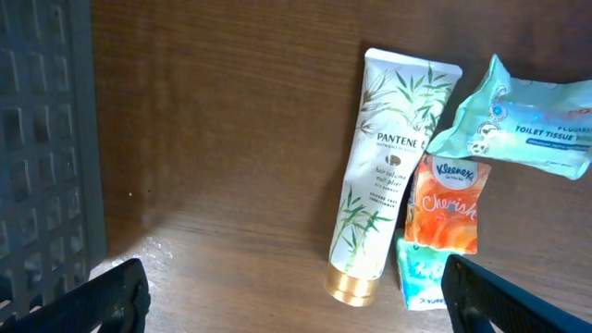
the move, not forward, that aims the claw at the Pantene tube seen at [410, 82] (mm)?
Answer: right: 89 millimeters, then up: 28 millimeters
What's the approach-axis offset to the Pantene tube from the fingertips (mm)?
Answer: 169 millimeters
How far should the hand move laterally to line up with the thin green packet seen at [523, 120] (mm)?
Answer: right: 161 millimeters
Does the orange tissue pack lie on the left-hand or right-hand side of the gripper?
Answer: right
